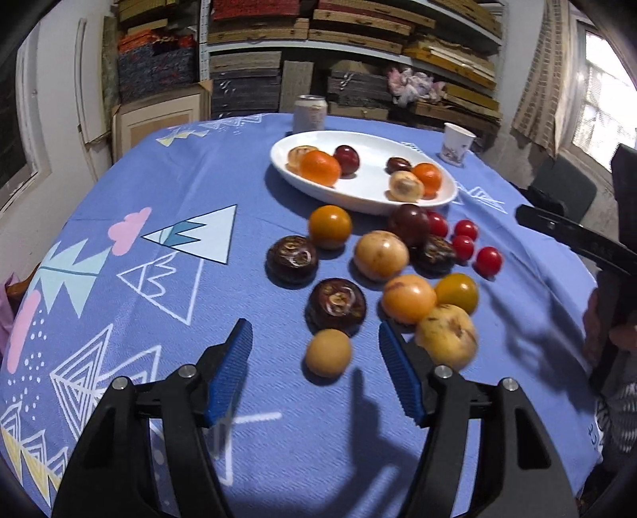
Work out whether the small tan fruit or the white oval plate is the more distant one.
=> The white oval plate.
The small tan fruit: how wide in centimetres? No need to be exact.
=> About 3 centimeters.
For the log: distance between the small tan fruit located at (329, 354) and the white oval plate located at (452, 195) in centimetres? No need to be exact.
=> About 24 centimeters.
